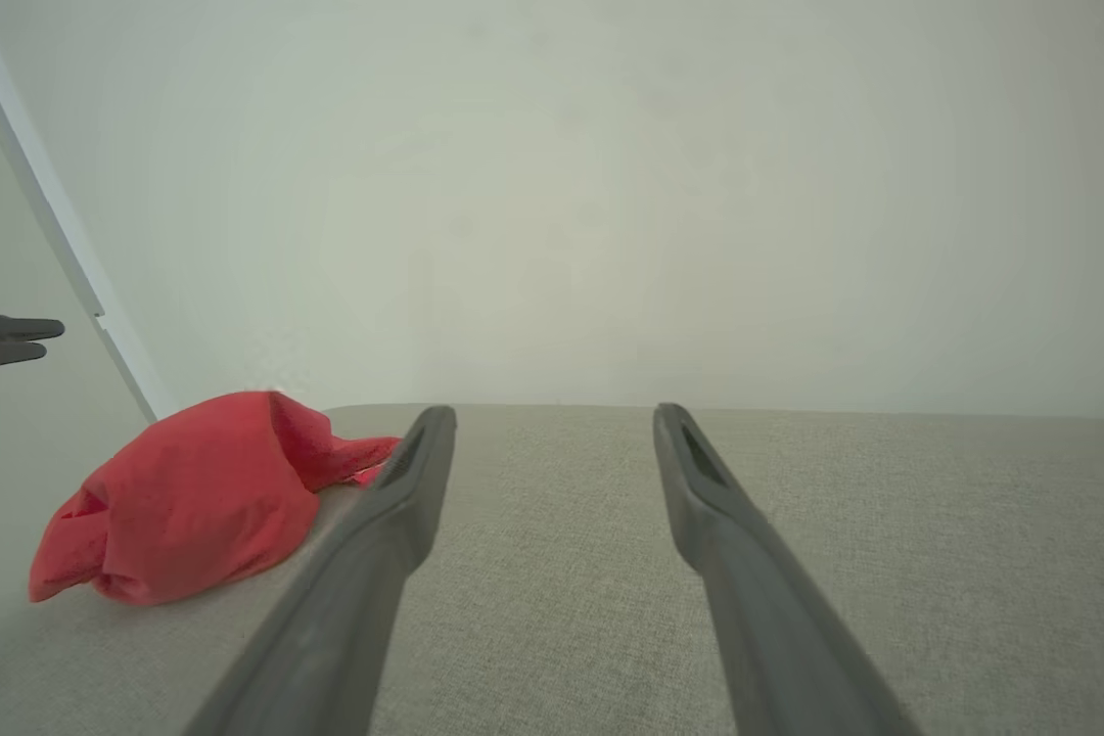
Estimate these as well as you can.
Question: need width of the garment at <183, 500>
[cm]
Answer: From the image, the width of the garment at <183, 500> is estimated at 10.5 cm.

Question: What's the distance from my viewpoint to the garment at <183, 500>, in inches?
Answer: The depth of the garment at <183, 500> is 10.5 in.

